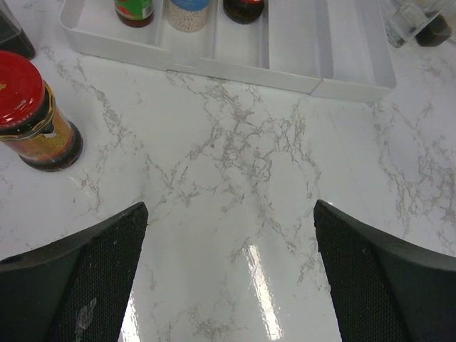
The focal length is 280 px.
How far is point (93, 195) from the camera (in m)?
0.331
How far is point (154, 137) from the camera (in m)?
0.369
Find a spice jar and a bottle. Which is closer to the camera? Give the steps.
Spice jar: pixel (46, 142), depth ≈ 26.2 cm
Bottle: pixel (241, 11), depth ≈ 42.4 cm
Depths: 26.2 < 42.4
Answer: spice jar
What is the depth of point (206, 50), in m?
0.422
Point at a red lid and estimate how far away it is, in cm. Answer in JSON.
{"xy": [21, 81], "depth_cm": 21.5}
